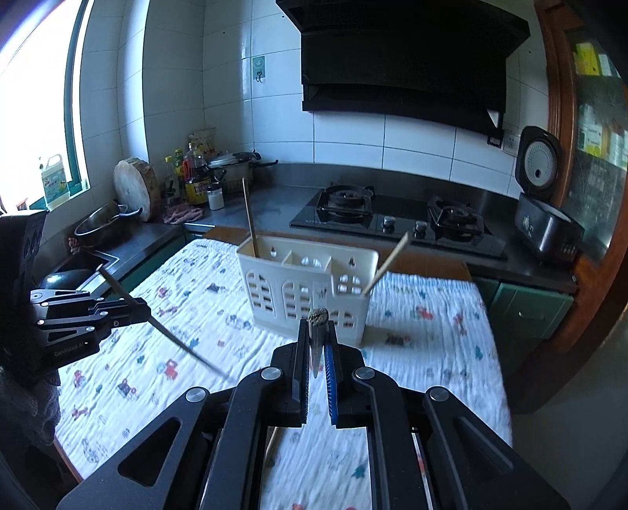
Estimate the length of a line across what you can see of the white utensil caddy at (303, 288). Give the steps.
True span ≈ 18.7 cm
Edges: (242, 279), (371, 299)
Span in the image = √((371 - 242)² + (299 - 279)²) = 131 px
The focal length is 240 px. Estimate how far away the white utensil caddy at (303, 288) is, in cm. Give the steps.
Distance from the camera = focal length · true span / span in the image = 240 · 18.7 / 131 = 34.3 cm
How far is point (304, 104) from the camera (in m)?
0.892
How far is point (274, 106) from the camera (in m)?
0.988
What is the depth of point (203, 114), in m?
1.078
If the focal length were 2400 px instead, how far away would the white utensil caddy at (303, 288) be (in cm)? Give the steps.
Distance from the camera = focal length · true span / span in the image = 2400 · 18.7 / 131 = 342.6 cm
